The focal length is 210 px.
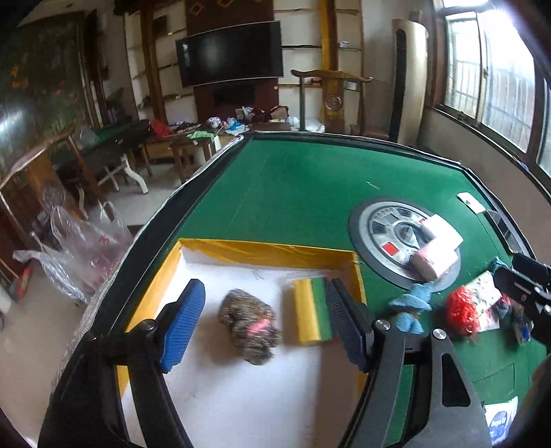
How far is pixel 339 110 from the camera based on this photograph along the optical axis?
984mm

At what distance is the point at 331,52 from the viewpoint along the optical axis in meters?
1.536

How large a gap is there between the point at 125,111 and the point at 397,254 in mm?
3552

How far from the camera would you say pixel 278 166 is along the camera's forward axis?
490mm

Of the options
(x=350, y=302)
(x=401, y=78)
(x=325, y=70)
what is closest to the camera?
(x=350, y=302)

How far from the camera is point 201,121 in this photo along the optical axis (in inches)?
94.72

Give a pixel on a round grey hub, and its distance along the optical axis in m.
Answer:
(389, 234), 0.301 m

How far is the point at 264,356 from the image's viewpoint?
15.7 cm

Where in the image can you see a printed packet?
(486, 293)

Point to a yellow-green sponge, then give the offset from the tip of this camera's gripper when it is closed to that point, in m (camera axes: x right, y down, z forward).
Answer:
(312,310), offset (0.048, 0.050, 0.069)

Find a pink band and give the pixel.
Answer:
(263, 325)

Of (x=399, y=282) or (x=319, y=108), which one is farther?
(x=319, y=108)

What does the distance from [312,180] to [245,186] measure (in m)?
0.142

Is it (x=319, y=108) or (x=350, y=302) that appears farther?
(x=319, y=108)

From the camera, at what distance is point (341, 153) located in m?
0.547

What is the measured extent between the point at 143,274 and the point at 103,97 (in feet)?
11.362

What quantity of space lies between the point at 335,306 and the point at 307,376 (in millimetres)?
120

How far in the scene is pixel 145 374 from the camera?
4.7 centimetres

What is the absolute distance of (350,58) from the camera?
4.921ft

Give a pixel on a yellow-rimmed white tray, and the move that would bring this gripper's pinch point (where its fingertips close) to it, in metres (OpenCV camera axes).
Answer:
[262, 253], offset (-0.003, -0.003, 0.125)

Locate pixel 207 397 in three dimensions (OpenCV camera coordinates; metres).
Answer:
(-0.053, 0.160, 0.146)

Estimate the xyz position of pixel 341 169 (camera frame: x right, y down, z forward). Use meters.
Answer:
(0.184, -0.138, 0.471)
